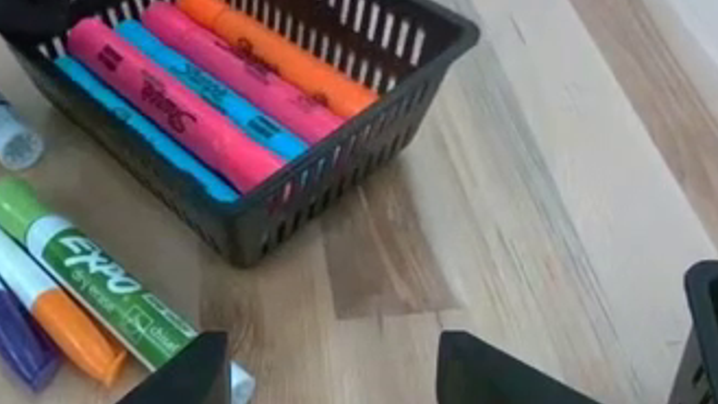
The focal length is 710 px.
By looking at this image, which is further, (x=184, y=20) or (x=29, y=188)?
(x=184, y=20)

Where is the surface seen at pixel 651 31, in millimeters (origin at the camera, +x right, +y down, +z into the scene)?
(126, -74, 331)

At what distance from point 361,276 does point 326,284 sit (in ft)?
0.040

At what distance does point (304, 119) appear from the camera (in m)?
0.246

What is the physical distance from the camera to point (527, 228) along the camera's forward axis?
25.5 centimetres

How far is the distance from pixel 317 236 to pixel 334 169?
1.16 inches

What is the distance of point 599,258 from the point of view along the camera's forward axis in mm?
249

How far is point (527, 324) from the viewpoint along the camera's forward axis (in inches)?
9.06

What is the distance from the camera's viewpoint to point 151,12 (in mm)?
292

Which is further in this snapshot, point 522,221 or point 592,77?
point 592,77

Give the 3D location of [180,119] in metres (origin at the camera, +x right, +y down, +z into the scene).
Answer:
(-0.063, -0.029, 0.243)

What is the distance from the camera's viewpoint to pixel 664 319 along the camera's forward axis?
23.5 cm

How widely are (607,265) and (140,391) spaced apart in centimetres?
19.9

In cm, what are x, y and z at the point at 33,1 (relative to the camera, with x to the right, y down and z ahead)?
(-10.3, -6.4, 21.6)

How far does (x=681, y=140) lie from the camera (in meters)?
0.287

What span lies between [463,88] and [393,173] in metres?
0.057

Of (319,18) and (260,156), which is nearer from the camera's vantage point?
(260,156)

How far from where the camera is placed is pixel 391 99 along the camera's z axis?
0.736ft

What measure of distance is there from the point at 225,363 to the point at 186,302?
139 millimetres

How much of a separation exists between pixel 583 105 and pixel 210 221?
0.164 metres

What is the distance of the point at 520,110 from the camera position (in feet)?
0.963

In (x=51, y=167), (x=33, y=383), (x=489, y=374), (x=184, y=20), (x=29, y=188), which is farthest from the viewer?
(x=184, y=20)

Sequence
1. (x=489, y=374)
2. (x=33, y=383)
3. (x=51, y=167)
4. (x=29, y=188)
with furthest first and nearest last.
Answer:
(x=51, y=167), (x=29, y=188), (x=33, y=383), (x=489, y=374)
